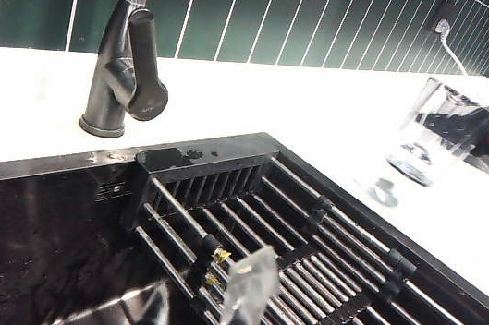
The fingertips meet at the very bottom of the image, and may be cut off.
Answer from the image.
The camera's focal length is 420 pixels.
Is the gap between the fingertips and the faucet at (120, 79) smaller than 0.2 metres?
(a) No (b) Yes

a

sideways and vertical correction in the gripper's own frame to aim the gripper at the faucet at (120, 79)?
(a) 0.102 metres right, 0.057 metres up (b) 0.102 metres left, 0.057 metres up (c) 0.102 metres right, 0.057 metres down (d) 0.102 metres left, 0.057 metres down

d

